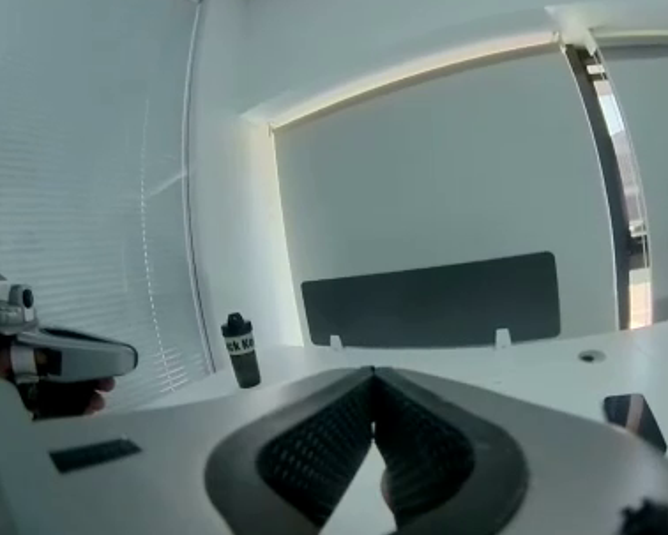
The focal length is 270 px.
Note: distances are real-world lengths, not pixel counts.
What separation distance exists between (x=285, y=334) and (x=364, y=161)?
0.84 meters

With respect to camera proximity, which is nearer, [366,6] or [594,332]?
[594,332]

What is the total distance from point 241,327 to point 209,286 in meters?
0.30

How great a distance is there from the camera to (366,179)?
1.01m

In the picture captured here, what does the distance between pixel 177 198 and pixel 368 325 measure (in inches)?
31.40

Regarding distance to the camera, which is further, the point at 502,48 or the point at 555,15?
the point at 502,48

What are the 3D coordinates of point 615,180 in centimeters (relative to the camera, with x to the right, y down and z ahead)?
(94.4, -27.0, 57.6)

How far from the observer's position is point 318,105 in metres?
1.08

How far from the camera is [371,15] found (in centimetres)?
76.9

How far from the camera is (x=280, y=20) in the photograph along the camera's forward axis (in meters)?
0.99

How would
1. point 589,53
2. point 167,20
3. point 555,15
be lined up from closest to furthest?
point 555,15 → point 589,53 → point 167,20

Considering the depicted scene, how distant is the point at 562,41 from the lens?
549 mm

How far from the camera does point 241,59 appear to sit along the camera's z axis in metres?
1.10

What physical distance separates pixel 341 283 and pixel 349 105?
2.473 ft

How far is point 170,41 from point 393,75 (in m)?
0.94

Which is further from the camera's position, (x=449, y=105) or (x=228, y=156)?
(x=228, y=156)

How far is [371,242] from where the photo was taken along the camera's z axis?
1.02 meters

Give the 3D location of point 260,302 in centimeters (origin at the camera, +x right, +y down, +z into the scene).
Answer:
(-31.1, 15.2, 114.4)

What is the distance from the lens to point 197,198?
37.17 inches

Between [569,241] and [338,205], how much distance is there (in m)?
0.87

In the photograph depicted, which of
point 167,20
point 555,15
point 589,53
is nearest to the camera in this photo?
point 555,15

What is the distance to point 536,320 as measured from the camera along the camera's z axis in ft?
1.93

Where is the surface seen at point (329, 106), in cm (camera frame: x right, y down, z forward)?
(-3.7, -70.7, 106.3)
